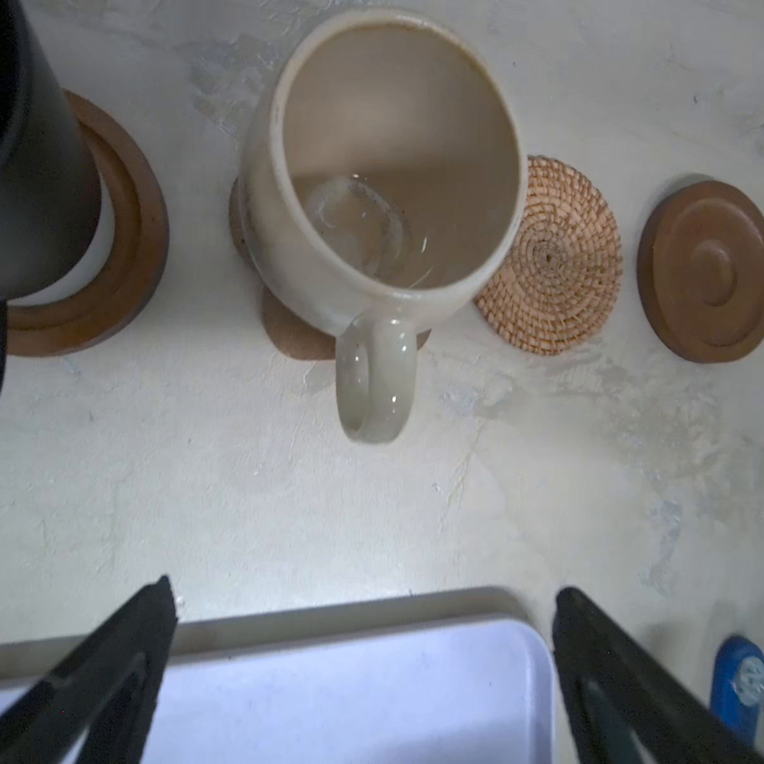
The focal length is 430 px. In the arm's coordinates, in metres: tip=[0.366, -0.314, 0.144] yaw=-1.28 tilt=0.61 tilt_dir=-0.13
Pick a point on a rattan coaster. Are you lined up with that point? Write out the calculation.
Rattan coaster: pixel (548, 298)
Spot straight below the gripper: (290, 499)
Gap right in the image ≈ 0.147 m
Gap up in the image ≈ 0.101 m
Image right, in the arm's axes = (cos(yaw), sin(yaw)) = (cos(-1.28), sin(-1.28)) = (0.287, -0.958)
Image up, in the arm's axes = (-sin(yaw), cos(yaw)) = (0.958, 0.287)
Move = gap right × image right + gap up × image up = 0.147 × (0.287, -0.958) + 0.101 × (0.958, 0.287) = (0.139, -0.112) m
New position = tip + move = (0.366, -0.314) + (0.139, -0.112) = (0.505, -0.426) m
Distance to move = √(0.139² + (-0.112)²) = 0.179 m
Lined up (within 0.02 m)? 0.179 ≥ 0.02, so no
